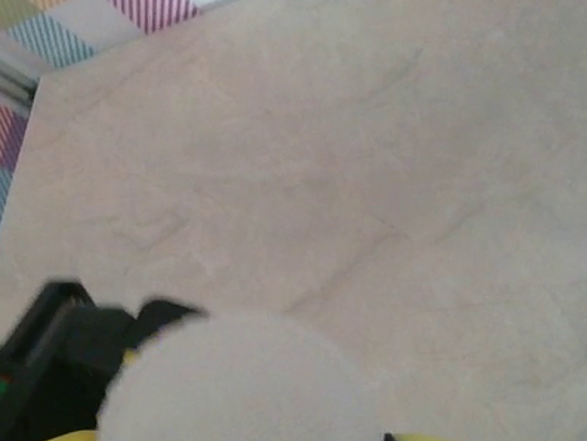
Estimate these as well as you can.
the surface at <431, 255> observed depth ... 396mm
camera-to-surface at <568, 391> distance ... 327mm
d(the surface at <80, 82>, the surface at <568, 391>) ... 628mm
